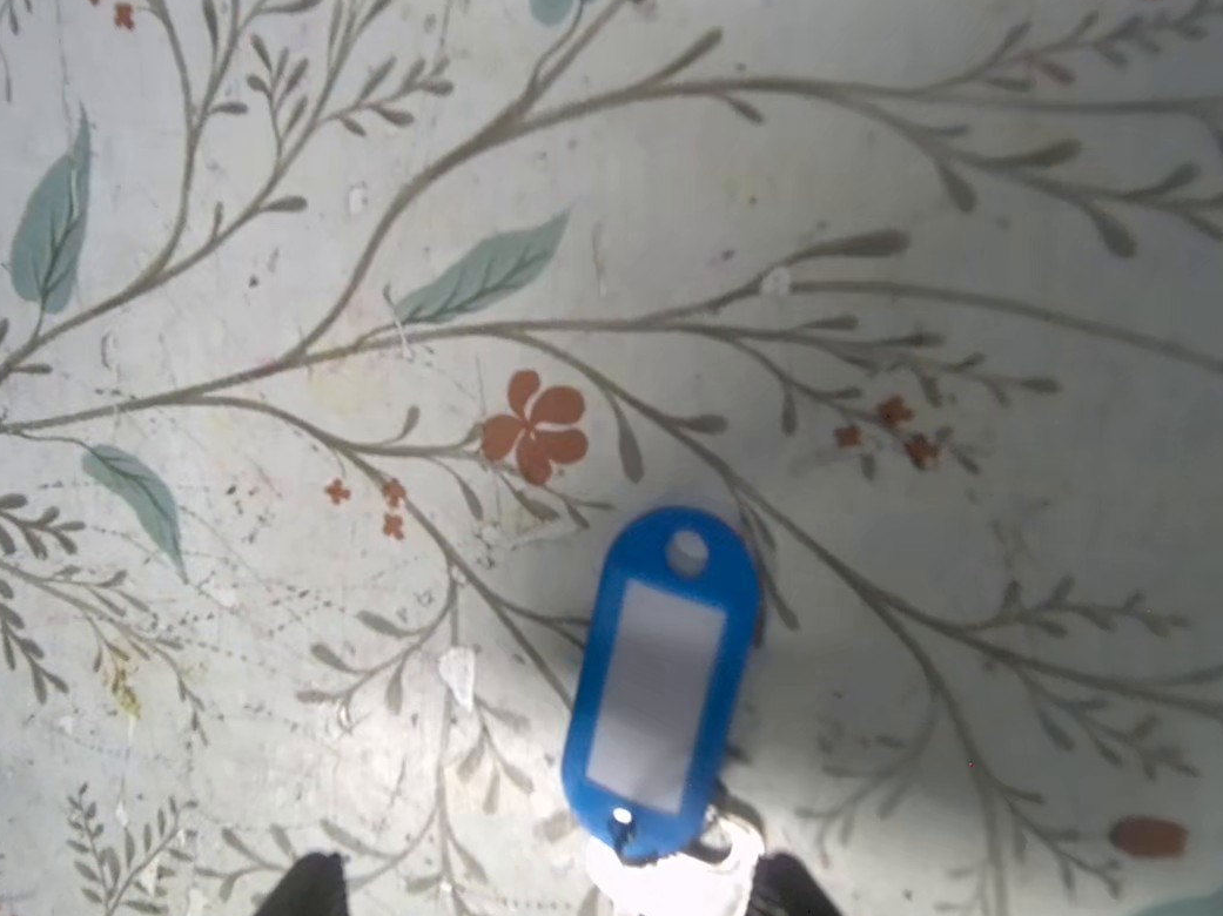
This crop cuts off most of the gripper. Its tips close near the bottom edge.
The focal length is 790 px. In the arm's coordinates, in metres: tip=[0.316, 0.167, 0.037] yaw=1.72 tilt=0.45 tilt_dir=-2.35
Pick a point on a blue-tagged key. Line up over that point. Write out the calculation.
Blue-tagged key: at (679, 591)
Spot straight below the gripper: (586, 790)
Offset right in the picture: about 0.014 m
Offset up in the picture: about 0.029 m
Picture right, in the arm's axes = (cos(yaw), sin(yaw)) = (cos(1.72), sin(1.72)) = (-0.149, 0.989)
Picture up, in the arm's axes = (-sin(yaw), cos(yaw)) = (-0.989, -0.149)
Move = offset right * picture right + offset up * picture up = 0.014 * (-0.149, 0.989) + 0.029 * (-0.989, -0.149) = (-0.031, 0.010) m
Goal = tip + move = (0.316, 0.167) + (-0.031, 0.010) = (0.285, 0.177) m
Length of the move = sqrt((-0.031)^2 + 0.010^2) = 0.033 m
Lined up already (within 0.02 m)? 0.033 >= 0.02, so no
